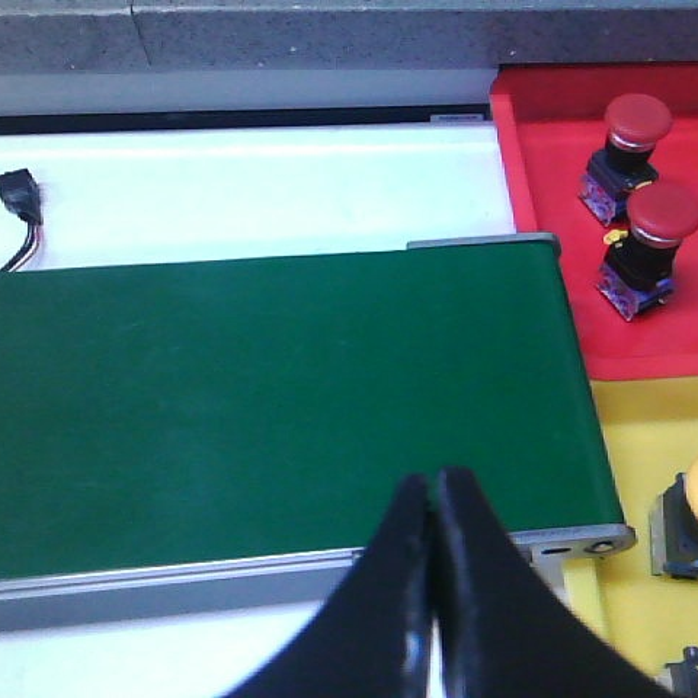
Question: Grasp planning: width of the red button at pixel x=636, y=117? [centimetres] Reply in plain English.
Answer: I'd estimate 3.6cm.

